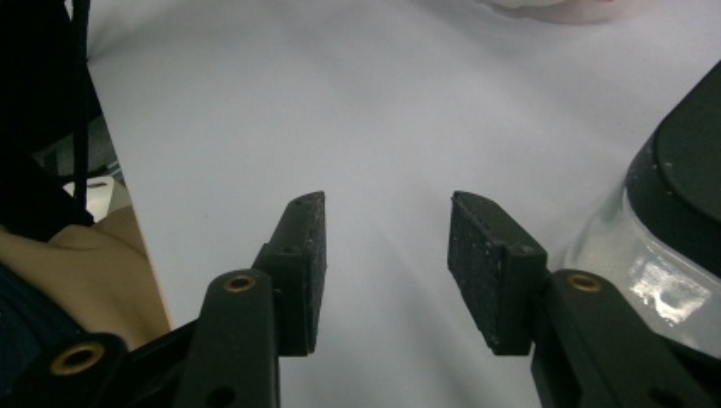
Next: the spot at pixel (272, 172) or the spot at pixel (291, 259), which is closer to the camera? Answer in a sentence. Of the spot at pixel (291, 259) and the spot at pixel (272, 172), the one nearer the lens is the spot at pixel (291, 259).
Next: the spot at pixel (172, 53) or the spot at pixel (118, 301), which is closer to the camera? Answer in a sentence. Of the spot at pixel (118, 301) and the spot at pixel (172, 53), the one nearer the lens is the spot at pixel (118, 301).
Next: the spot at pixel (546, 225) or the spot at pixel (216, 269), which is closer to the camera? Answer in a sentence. Of the spot at pixel (216, 269) and the spot at pixel (546, 225), the one nearer the lens is the spot at pixel (546, 225).
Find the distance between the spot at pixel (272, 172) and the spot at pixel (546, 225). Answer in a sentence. From the spot at pixel (272, 172) to the spot at pixel (546, 225) it is 5.5in.
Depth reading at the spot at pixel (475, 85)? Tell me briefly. The scene depth at the spot at pixel (475, 85) is 7.8in.
